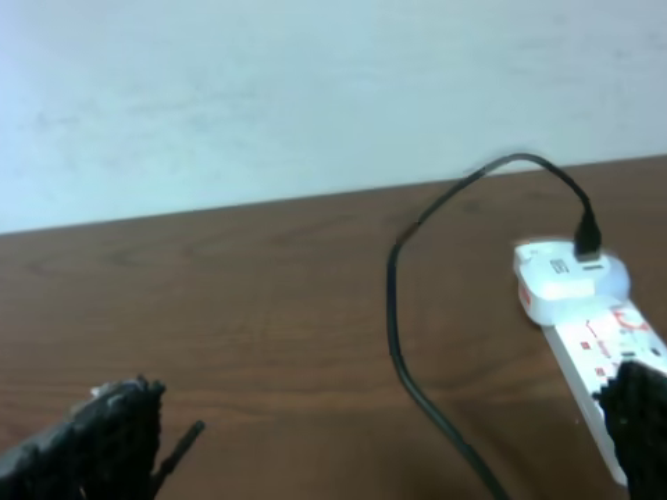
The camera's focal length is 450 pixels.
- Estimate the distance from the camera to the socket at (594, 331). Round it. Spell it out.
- Twenty-nine centimetres
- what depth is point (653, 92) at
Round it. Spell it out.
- Fifty-one centimetres
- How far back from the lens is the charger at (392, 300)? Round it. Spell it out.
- Thirty-nine centimetres
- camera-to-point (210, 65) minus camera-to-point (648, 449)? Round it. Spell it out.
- Forty-five centimetres
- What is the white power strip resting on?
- A brown wooden surface
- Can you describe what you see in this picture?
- A black cable runs across a brown wooden surface and plugs into a white adapter on a white power strip, with a pale wall behind and dark gripper fingers at the lower edges.
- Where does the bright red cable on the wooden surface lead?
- The cable is black, not red, and it leads to the white adapter on the right.
